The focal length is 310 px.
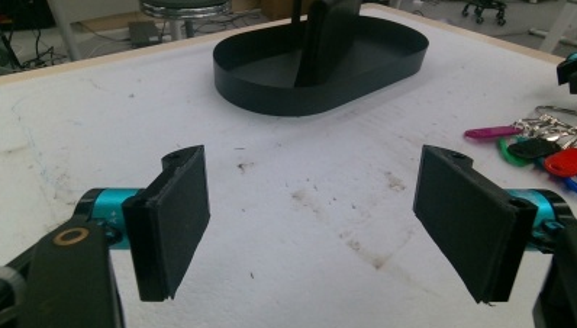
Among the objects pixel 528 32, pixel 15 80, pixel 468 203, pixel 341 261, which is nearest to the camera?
pixel 468 203

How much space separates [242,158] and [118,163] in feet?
0.30

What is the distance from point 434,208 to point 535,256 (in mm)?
153

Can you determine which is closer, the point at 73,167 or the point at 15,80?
the point at 73,167

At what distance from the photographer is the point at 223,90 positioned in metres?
0.31

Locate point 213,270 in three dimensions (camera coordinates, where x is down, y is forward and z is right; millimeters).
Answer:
(58, 172, -41)

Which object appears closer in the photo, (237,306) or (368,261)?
(237,306)

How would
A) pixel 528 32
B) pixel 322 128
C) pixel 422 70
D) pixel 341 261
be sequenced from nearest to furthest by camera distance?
1. pixel 341 261
2. pixel 322 128
3. pixel 422 70
4. pixel 528 32

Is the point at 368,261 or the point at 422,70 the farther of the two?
the point at 422,70

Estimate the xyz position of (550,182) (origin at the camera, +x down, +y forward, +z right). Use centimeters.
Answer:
(1.4, 25.1, 20.7)

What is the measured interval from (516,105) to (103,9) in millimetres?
1795

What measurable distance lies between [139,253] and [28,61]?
6.567 ft

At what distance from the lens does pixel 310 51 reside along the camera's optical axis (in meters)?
0.29

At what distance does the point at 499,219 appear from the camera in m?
0.07

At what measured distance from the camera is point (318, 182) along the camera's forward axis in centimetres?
23.1

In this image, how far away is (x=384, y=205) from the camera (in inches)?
8.61

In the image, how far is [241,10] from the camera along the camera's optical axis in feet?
8.60

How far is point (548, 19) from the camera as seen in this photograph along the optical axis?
3091 millimetres

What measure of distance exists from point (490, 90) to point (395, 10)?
1.316ft

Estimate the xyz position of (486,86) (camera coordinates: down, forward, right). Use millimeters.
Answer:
(-93, 379, 238)

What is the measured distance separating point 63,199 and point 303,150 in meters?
0.17

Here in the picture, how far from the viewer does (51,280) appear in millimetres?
53

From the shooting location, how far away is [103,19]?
2036 mm
